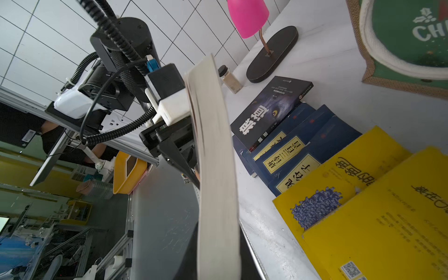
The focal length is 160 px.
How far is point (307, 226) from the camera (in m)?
0.270
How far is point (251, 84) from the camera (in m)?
0.597
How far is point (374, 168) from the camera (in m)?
0.242
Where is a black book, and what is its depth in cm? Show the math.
Position in the image: (268, 109)
Edge pixels: (240, 141), (296, 79)
Span in pixels = √((296 - 240)² + (141 - 79)²) = 84 px
Real span ≈ 21.2 cm
Distance from the camera = focal length · real span / span in pixels = 160 · 21.2 / 84 = 40.4 cm
